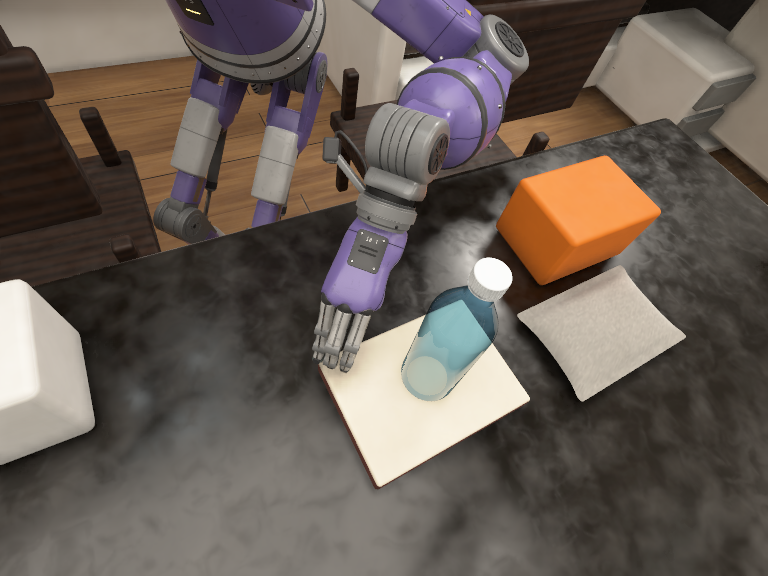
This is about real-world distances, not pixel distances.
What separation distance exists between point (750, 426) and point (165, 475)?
746 mm

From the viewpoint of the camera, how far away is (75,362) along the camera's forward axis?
1.547 ft

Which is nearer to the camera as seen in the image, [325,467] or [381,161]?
[381,161]

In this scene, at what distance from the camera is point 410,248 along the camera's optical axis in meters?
0.67

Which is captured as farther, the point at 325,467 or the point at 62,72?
the point at 62,72

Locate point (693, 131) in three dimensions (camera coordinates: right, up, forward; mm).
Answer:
(1544, 781, 2152)

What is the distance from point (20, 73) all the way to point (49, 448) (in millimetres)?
396

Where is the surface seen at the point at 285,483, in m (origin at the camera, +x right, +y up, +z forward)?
(-0.108, -0.214, 0.472)

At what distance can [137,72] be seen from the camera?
6.457ft

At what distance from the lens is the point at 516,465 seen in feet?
1.70

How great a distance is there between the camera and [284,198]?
0.97 meters

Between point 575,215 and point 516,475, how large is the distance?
352mm

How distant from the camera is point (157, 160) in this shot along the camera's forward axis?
1711mm

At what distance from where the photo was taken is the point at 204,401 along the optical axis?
50.5 centimetres

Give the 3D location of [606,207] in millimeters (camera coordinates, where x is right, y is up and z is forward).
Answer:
(319, 115, 618)

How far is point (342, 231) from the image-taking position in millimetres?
666

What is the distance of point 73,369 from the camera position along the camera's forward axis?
459mm

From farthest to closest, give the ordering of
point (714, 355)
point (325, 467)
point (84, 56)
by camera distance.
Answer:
point (84, 56), point (714, 355), point (325, 467)

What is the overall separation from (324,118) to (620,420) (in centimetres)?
180.9

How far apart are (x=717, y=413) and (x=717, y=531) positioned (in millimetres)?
156

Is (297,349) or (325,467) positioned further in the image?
(297,349)

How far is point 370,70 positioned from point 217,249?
4.561 feet

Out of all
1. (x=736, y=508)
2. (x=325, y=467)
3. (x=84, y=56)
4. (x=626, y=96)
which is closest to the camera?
(x=325, y=467)
